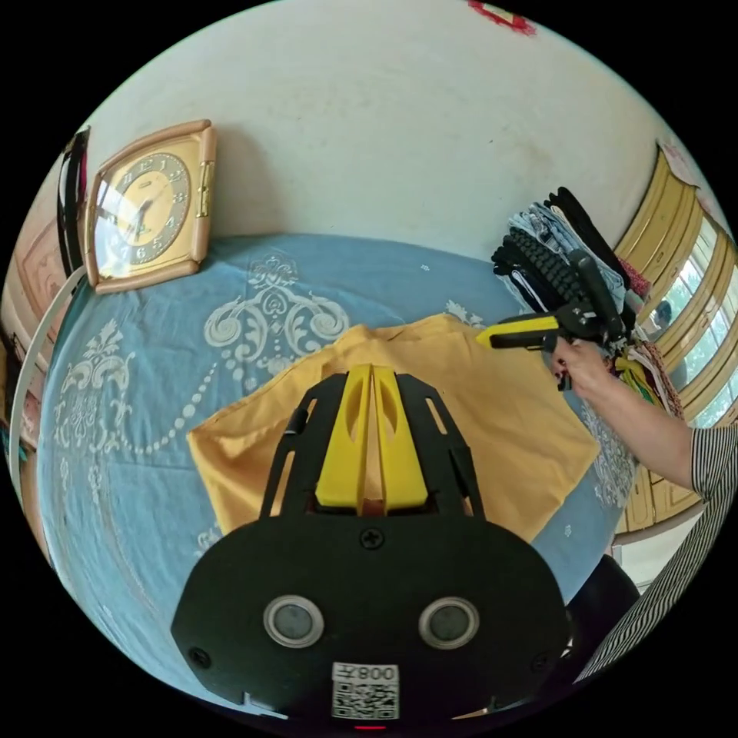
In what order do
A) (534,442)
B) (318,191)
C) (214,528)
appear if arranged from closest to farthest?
(214,528) → (534,442) → (318,191)

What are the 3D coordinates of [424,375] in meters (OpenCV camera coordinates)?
(0.106, 0.000, 0.420)

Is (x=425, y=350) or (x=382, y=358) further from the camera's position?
(x=425, y=350)

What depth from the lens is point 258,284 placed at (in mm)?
478

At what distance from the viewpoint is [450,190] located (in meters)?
0.615

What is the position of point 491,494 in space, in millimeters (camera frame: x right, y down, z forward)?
(221, 218, 323)

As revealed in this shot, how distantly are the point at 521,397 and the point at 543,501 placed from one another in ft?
0.834

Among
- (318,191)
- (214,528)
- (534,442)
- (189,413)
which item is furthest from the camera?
(318,191)

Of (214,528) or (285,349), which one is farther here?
(285,349)

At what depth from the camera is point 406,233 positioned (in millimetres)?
749

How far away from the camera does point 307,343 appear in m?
0.422

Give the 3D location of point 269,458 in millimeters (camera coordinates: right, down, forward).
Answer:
(-146, 120, 277)

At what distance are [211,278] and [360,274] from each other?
0.422 meters

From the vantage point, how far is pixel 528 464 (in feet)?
1.212

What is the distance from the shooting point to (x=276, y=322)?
1.408 feet

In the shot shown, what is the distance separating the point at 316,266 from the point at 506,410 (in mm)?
618

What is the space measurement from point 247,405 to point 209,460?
0.108 m

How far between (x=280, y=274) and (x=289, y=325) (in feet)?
0.627

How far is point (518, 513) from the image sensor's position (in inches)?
12.19

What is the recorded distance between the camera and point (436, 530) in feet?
0.157

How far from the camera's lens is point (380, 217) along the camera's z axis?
0.676 m

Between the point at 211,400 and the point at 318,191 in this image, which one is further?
the point at 318,191

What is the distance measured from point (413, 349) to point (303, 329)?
237 mm
